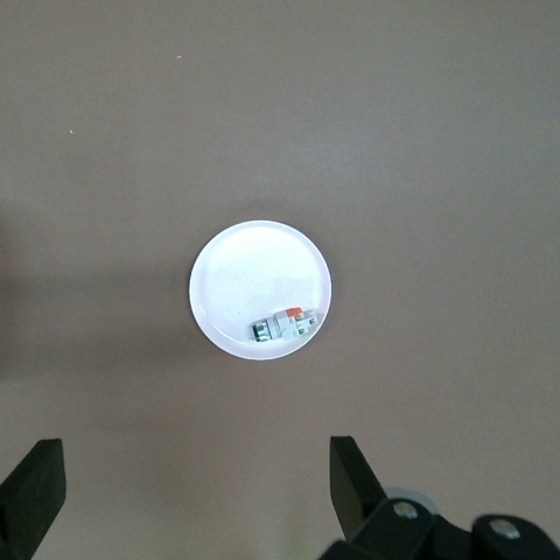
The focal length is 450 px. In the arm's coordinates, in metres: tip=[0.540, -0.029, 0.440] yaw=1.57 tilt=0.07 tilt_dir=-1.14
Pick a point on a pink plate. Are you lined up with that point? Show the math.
Pink plate: pixel (242, 274)
Going straight down, the gripper lands at: (236, 278)
Gap right in the picture ≈ 0.008 m
Gap up in the picture ≈ 0.005 m
Picture right, in the arm's axes = (cos(yaw), sin(yaw)) = (cos(1.57), sin(1.57)) = (0.001, 1.000)
Picture up, in the arm's axes = (-sin(yaw), cos(yaw)) = (-1.000, 0.001)
Move = gap right × picture right + gap up × picture up = 0.008 × (0.001, 1.000) + 0.005 × (-1.000, 0.001) = (-0.005, 0.008) m
New position = tip + move = (0.540, -0.029) + (-0.005, 0.008) = (0.535, -0.021) m
Distance to move = √((-0.005)² + 0.008²) = 0.009 m
Lined up (within 0.02 m)? 0.009 < 0.02, so yes
